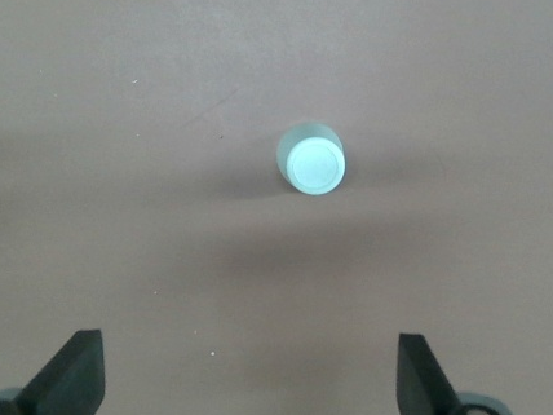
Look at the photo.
Before grasping the light blue cup at x=309, y=151, what lateral and vertical alignment move is needed? [meters] Answer in a sentence.
In the wrist camera view, aligning the jaws with the light blue cup at x=309, y=151 takes a move of 0.033 m to the right and 0.034 m up.
If the hand keeps moving straight where it points, how far until the fingertips are level with the light blue cup at x=309, y=151? [meters] Answer in a sentence.
The along-axis distance from the fingertips to the light blue cup at x=309, y=151 works out to 0.317 m.
